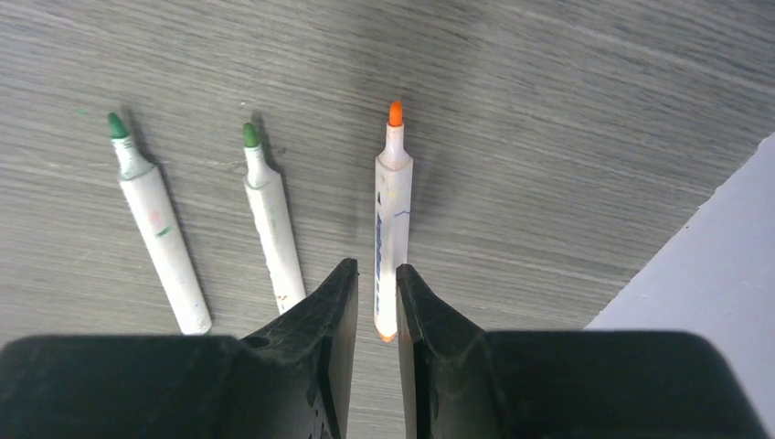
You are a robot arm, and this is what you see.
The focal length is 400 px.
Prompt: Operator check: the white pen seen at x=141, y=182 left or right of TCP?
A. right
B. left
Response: B. left

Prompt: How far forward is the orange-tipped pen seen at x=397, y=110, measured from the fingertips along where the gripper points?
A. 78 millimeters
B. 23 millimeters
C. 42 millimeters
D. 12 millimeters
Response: B. 23 millimeters

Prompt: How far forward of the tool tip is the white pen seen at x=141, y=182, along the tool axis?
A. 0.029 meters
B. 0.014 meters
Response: B. 0.014 meters

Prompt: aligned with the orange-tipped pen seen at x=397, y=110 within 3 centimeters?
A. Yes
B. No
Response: B. No

